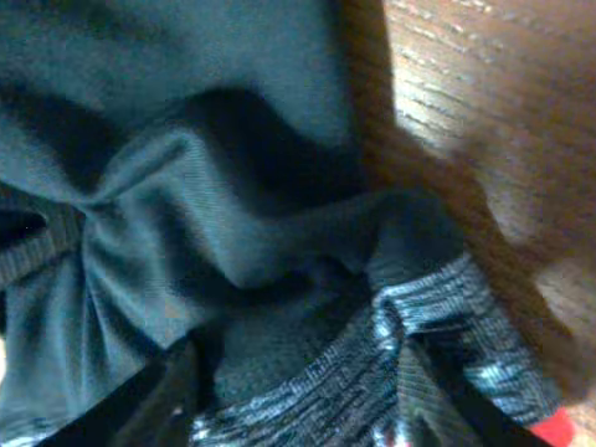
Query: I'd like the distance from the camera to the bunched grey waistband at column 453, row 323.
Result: Estimated at 0.087 m.
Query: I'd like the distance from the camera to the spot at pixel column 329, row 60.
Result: Estimated at 0.084 m.
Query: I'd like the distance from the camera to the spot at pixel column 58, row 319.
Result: Estimated at 0.128 m.
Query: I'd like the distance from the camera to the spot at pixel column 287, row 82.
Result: Estimated at 0.090 m.
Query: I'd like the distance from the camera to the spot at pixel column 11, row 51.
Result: Estimated at 0.098 m.
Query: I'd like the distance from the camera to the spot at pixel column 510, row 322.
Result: Estimated at 0.087 m.
